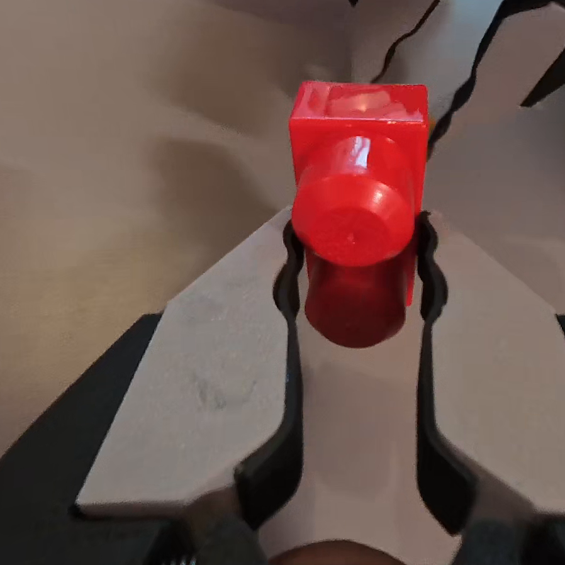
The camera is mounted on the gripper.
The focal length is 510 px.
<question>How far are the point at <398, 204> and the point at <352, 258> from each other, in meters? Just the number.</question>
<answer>0.016</answer>
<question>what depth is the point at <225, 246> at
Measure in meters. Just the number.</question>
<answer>0.227</answer>
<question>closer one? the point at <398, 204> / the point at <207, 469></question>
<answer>point at <207, 469></answer>
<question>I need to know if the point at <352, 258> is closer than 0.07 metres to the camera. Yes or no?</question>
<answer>No.</answer>
